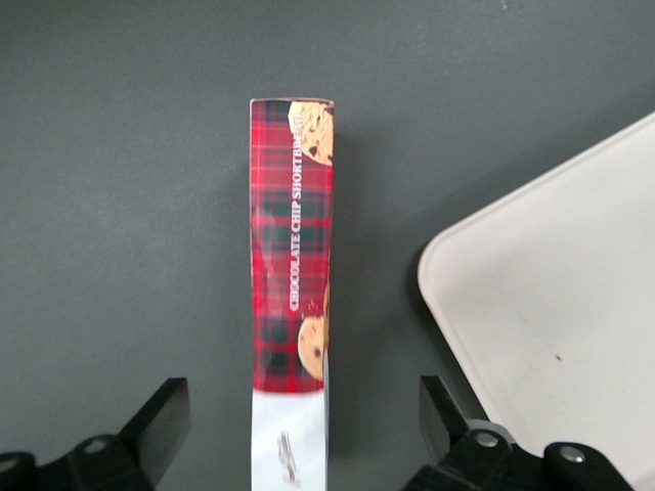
> Find the red cookie box. Give the pixel, then the depth in centimeters. Answer in JSON.
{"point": [292, 266], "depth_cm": 19.1}
> At what distance from the camera does the spot at pixel (162, 423) appear (centimeters)? Answer in JSON.
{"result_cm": 12.6}
